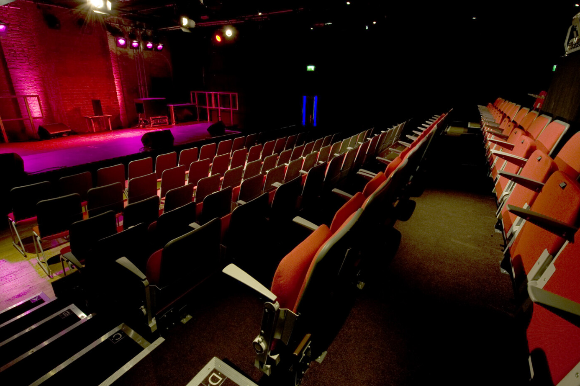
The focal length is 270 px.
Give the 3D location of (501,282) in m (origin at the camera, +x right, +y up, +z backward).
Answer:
(1.66, -0.70, -2.14)

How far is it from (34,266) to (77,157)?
373 centimetres

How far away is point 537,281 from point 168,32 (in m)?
13.6

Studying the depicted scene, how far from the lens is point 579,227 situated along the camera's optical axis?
1216 millimetres

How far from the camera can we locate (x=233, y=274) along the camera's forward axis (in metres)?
1.33

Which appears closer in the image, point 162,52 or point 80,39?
point 80,39

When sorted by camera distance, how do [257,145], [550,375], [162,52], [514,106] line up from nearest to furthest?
[550,375]
[257,145]
[514,106]
[162,52]

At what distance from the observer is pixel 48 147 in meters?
6.67

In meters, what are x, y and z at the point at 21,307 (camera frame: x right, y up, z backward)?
(-2.18, -0.93, -2.21)

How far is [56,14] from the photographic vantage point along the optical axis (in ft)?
26.5

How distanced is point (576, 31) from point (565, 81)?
2.73 ft

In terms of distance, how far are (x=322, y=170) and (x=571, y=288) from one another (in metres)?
2.24

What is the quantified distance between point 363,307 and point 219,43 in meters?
11.0

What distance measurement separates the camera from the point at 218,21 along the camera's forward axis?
29.0 feet

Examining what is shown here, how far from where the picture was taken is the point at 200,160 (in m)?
4.07

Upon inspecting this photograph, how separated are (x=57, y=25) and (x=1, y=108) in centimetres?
294

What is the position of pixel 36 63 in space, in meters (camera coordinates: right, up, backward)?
(-7.54, 3.86, -7.90)

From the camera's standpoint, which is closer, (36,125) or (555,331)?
(555,331)

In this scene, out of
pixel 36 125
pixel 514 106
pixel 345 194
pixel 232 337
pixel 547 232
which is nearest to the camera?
pixel 547 232

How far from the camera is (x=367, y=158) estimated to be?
4750 millimetres

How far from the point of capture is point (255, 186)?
3.09 m

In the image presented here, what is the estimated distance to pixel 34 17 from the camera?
7666 mm
